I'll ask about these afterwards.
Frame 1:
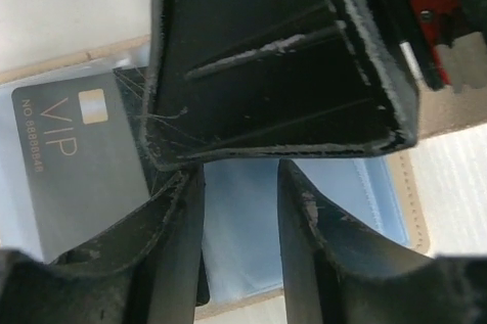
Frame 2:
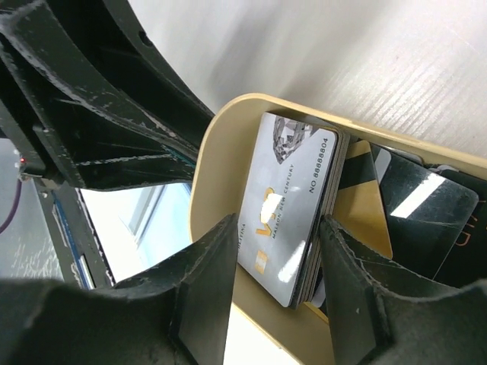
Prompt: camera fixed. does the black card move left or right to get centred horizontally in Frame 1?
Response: Right.

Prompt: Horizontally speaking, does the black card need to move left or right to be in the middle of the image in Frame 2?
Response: Left.

